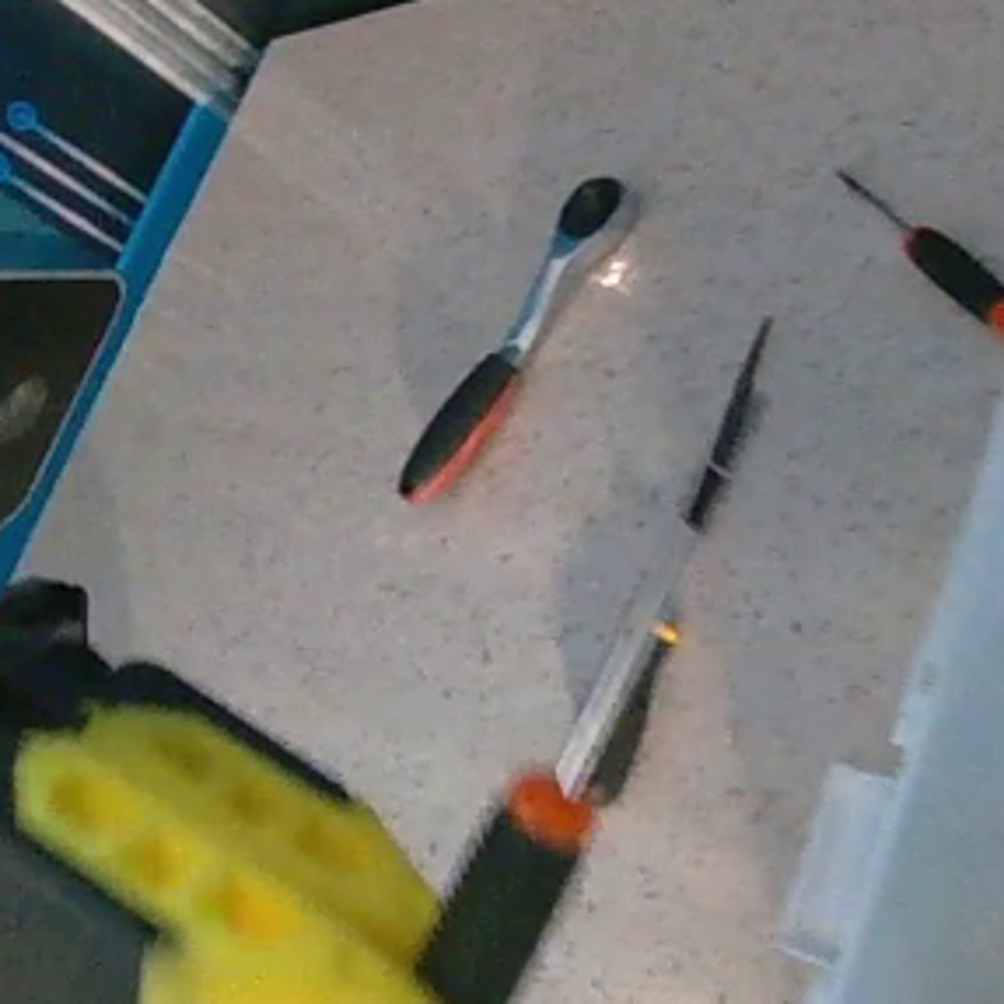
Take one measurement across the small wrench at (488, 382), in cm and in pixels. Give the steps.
Actual span ≈ 14.8 cm
Edge pixels: (411, 503), (617, 182)
Span in pixels = √((617 − 411)² + (503 − 182)²) = 381 px
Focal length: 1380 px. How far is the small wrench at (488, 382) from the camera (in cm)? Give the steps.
Depth = focal length × actual span ÷ span in pixels = 1380 × 14.8 ÷ 381 = 53.6 cm
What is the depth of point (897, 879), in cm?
28.6
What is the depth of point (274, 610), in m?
0.586
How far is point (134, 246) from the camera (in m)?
0.863
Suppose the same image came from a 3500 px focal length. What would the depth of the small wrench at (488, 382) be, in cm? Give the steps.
Depth = focal length × actual span ÷ span in pixels = 3500 × 14.8 ÷ 381 = 136.0 cm
